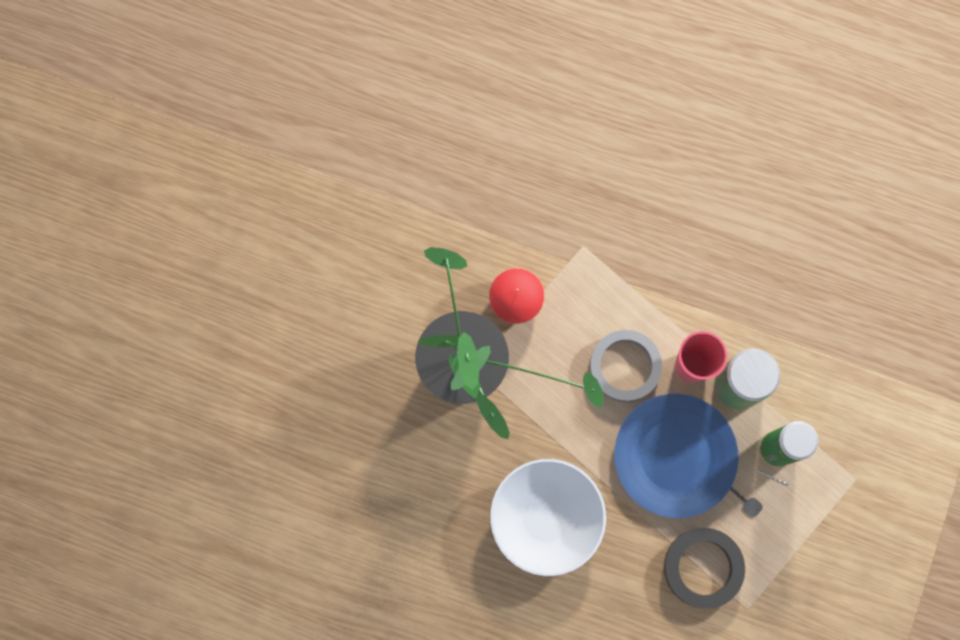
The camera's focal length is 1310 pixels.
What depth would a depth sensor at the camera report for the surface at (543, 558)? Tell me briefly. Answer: Roughly 1.87 m.
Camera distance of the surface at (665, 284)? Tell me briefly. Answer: That's 2.85 m.
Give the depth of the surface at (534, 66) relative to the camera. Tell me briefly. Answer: Roughly 2.94 m from the viewpoint.
